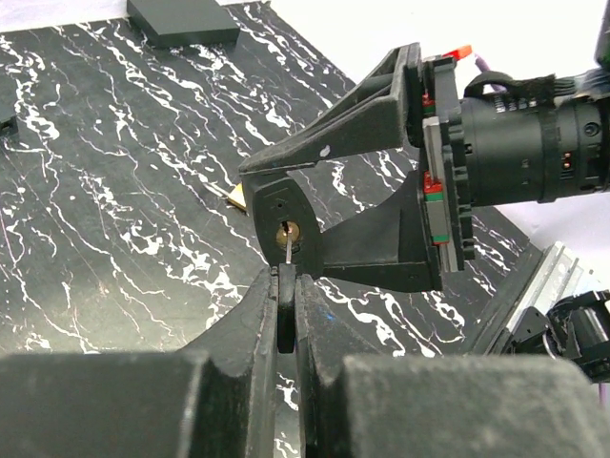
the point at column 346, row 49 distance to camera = 81.9 cm
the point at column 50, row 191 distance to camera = 43.2 cm
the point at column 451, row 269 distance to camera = 20.4 cm
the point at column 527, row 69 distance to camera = 63.2 cm
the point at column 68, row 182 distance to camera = 44.5 cm
